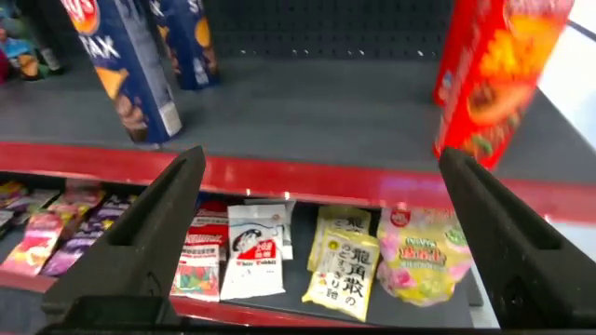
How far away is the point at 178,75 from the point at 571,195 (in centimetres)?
51.3

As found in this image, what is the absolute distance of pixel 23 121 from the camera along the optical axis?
457 mm

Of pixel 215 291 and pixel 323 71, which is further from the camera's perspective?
pixel 215 291

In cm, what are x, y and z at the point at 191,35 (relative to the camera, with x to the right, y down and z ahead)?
(-14.5, -18.7, 43.3)

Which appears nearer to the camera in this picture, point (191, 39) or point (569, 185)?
point (569, 185)

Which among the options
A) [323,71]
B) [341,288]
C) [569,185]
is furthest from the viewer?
[341,288]

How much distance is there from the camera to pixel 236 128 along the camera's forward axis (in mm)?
397

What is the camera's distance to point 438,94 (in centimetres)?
41.0

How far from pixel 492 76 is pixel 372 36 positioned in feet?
1.063

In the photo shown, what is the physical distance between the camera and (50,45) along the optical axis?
1.865ft

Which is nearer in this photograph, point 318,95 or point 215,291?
point 318,95

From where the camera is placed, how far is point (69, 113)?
0.466m

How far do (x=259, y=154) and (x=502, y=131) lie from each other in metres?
0.241

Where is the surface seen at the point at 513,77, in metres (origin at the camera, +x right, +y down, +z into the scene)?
(0.173, -0.071, 0.239)

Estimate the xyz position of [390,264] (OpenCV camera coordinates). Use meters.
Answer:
(0.194, 0.195, 0.614)

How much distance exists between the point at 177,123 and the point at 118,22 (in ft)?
0.415

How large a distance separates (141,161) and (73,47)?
46.3 centimetres

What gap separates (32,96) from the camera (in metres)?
0.524

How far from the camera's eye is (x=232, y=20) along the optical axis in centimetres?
55.1

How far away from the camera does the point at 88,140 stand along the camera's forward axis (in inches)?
15.73

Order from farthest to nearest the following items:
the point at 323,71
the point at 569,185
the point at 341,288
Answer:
the point at 341,288, the point at 323,71, the point at 569,185

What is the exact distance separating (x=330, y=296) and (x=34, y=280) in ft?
2.348

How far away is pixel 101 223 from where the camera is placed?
834mm
